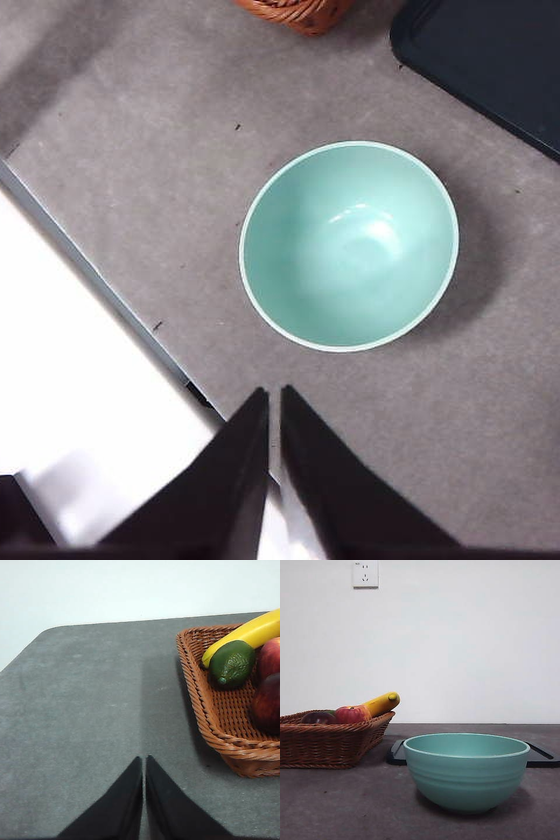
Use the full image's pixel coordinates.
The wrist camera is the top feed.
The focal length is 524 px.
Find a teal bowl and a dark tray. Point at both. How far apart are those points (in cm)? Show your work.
Teal bowl: at (350, 246), depth ≈ 34.0 cm
Dark tray: at (543, 83), depth ≈ 32.4 cm
Difference in the image plane ≈ 15.2 cm
Depth difference = 34.0 - 32.4 = 1.6 cm
Straight-line distance = √(difference in the image plane² + depth difference²) = √(15.2² + 1.6²) = 15.3 cm
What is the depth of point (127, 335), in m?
0.38
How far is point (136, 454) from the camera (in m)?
0.35
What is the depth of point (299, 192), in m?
0.33
